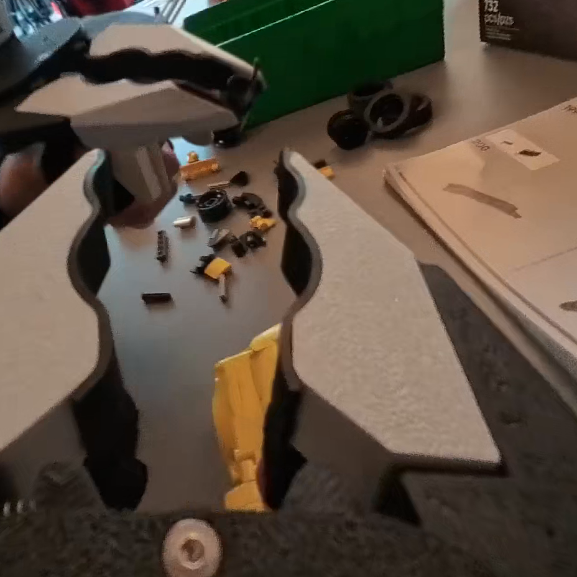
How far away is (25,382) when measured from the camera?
0.068 meters

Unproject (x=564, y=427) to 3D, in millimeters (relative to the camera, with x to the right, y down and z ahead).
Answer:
(34, 17, 76)

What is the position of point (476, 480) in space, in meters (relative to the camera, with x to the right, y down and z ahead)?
(0.021, 0.022, 0.069)

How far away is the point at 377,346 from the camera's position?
0.082 m

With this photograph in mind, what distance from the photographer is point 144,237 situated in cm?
44.7

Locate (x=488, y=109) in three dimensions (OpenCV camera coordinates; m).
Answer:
(0.161, -0.153, 0.433)

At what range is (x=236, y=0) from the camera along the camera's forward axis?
2.029 ft

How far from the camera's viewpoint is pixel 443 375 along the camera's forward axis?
80 millimetres

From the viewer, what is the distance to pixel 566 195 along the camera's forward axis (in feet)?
1.078

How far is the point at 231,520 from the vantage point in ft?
0.185

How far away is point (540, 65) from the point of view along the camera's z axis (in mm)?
456

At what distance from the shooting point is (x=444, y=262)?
0.325 meters
